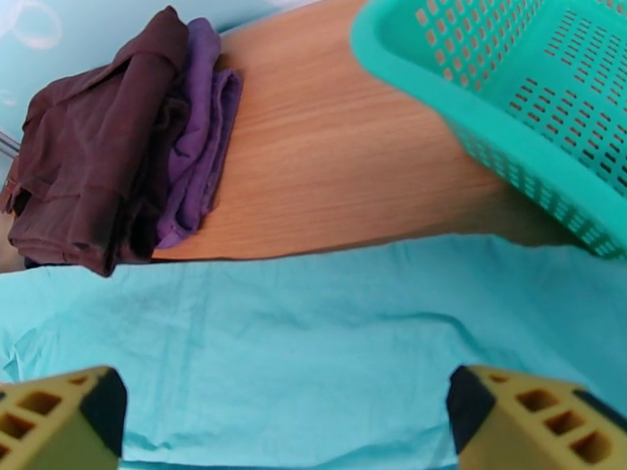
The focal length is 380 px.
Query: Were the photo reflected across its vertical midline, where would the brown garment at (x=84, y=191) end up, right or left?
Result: right
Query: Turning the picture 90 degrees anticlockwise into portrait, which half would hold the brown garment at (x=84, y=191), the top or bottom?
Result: bottom
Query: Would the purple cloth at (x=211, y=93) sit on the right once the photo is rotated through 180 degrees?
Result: yes
